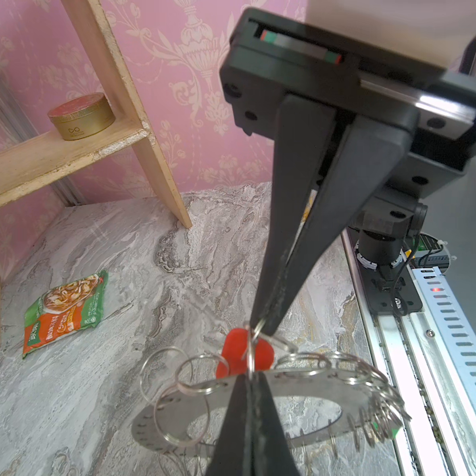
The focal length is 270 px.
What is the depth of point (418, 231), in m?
0.334
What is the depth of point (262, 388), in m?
0.083
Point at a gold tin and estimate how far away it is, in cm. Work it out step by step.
Position in the image: (85, 116)
Edge pixels: (57, 128), (109, 105)
Apparent size = sqrt((109 - 57)^2 + (128 - 105)^2) = 57 px
Actual size ≈ 9.2 cm
Distance = focal length * actual size / apparent size = 270 * 9.2 / 57 = 43.6 cm
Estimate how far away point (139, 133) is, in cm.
44.0
